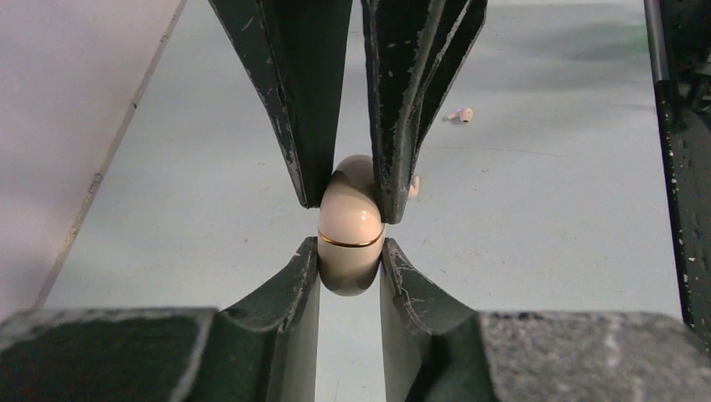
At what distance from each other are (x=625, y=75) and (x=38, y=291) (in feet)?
2.592

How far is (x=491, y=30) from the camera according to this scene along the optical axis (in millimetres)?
493

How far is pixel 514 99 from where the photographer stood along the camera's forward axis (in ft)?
1.466

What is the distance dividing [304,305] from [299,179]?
4.7 centimetres

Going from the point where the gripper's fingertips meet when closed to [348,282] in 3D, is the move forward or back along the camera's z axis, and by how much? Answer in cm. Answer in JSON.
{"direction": "back", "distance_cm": 2.7}

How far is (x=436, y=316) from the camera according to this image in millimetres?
73

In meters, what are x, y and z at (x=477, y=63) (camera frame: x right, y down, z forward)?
(0.158, -0.183, 0.476)

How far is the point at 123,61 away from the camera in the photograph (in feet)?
1.820

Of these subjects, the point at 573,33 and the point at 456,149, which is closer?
the point at 456,149

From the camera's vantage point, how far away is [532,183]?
1.321 feet

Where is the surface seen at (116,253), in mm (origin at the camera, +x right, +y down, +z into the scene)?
(-313, 67, 464)

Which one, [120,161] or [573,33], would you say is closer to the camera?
[573,33]

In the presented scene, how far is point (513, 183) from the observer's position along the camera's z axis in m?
0.407

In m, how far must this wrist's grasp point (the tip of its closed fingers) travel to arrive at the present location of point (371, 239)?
0.035

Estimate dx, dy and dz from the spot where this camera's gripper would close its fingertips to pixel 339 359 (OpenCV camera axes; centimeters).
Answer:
(-1.8, 14.3, 21.9)

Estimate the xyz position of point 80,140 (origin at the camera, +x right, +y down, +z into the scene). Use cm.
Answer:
(-39.1, -8.6, 50.2)

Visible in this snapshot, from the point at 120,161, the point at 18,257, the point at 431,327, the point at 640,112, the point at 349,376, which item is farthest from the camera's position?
the point at 120,161

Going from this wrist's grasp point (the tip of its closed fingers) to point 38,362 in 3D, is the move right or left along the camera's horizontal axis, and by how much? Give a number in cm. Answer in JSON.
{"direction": "left", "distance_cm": 2.6}

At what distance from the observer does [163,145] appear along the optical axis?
0.519 m

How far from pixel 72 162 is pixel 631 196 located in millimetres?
699

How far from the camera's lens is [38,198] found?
46.0 cm

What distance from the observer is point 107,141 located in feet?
1.777

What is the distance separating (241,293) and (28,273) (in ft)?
0.958

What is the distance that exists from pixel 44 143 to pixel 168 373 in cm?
58.5

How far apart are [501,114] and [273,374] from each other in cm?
45.2

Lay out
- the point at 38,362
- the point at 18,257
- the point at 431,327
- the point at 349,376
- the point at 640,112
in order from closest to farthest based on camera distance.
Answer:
the point at 38,362 < the point at 431,327 < the point at 349,376 < the point at 640,112 < the point at 18,257
